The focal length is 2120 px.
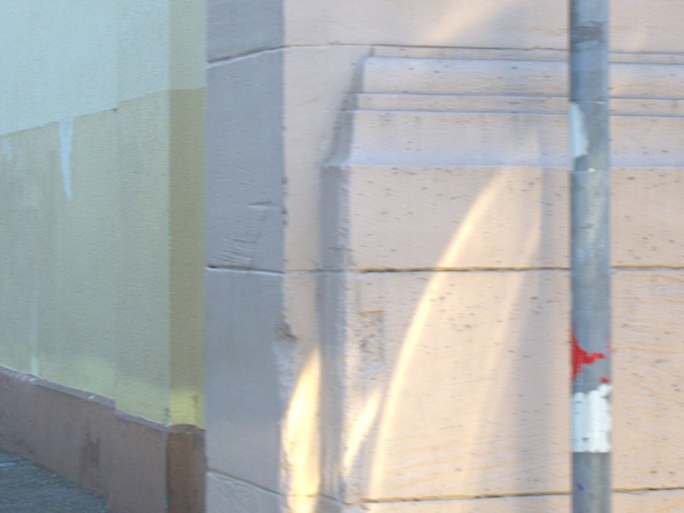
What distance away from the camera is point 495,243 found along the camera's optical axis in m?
3.27

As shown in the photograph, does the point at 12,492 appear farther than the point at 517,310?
Yes

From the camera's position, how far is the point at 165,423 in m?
8.41

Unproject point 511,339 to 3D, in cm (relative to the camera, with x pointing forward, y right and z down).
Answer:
(327, 26, 13)

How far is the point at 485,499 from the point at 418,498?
12cm

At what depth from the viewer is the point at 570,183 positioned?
129 inches

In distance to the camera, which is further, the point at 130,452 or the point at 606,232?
the point at 130,452

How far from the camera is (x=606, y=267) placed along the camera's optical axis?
3.30 meters

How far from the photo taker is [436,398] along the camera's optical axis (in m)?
3.25

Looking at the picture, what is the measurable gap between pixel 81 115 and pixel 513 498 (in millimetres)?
7273

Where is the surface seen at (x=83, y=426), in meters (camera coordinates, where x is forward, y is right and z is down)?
(10.13, -1.23, 0.81)

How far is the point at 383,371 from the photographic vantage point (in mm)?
3240

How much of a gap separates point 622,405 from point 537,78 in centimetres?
52

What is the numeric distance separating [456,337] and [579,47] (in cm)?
52

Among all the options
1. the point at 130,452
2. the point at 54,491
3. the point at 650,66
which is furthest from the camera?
the point at 54,491

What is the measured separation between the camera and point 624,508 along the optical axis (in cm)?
331

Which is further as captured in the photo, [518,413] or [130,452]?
[130,452]

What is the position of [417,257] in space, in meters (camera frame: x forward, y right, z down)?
(3.25, 0.12, 0.00)

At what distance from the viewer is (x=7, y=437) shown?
11872 millimetres

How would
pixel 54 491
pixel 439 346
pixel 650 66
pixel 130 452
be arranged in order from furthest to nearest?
pixel 54 491, pixel 130 452, pixel 650 66, pixel 439 346

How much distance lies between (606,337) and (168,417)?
5.24m

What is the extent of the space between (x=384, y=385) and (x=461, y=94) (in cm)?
47

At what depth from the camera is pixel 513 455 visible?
3286 millimetres
